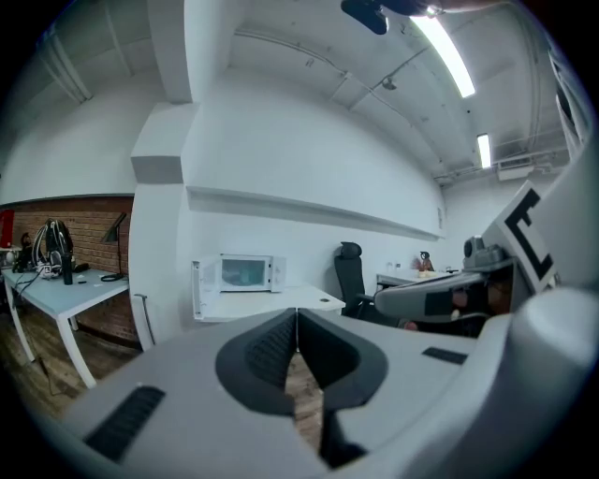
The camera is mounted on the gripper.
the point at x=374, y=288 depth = 1742 mm
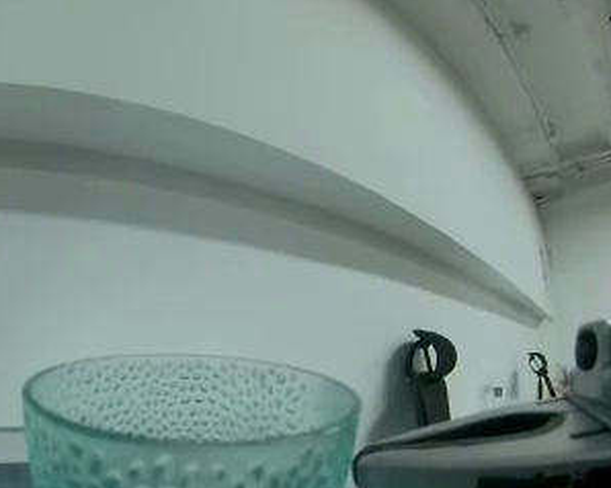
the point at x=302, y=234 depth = 852 mm
